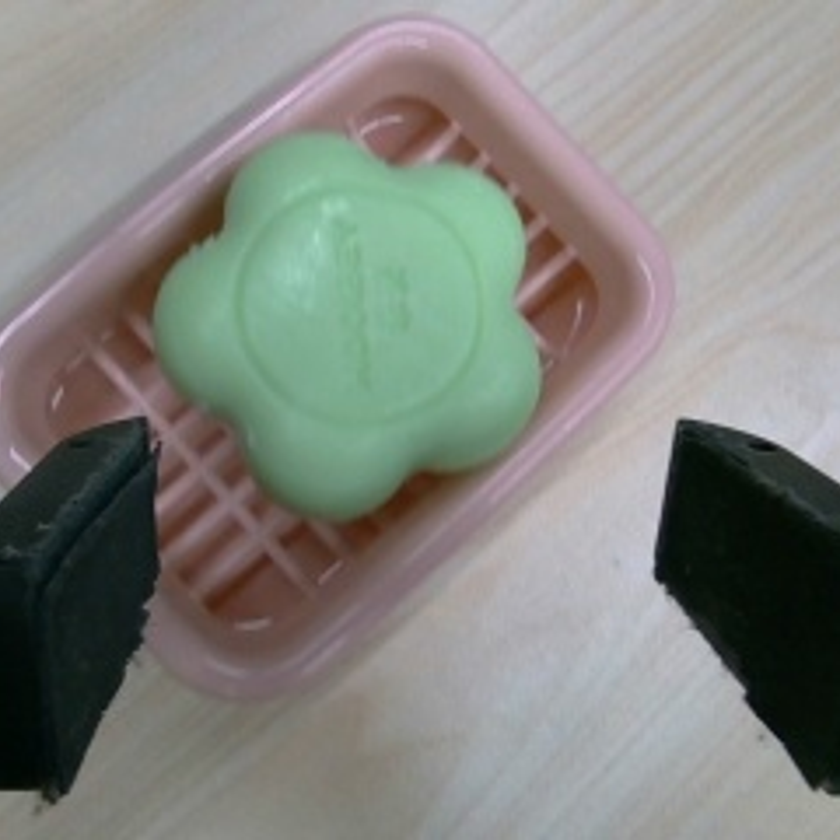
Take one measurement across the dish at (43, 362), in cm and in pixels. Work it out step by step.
Real size ≈ 8.8 cm
Edge pixels: (159, 177), (481, 523)
Apparent size = √((481 − 159)² + (523 − 177)²) = 473 px
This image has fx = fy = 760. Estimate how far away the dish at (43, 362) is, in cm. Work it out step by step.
Depth = focal length × real size / apparent size = 760 × 8.8 / 473 = 14.1 cm
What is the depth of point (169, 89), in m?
0.174
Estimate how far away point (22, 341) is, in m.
0.137
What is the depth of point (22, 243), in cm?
16.8
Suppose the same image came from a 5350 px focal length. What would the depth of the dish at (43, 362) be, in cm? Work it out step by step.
Depth = focal length × real size / apparent size = 5350 × 8.8 / 473 = 99.5 cm
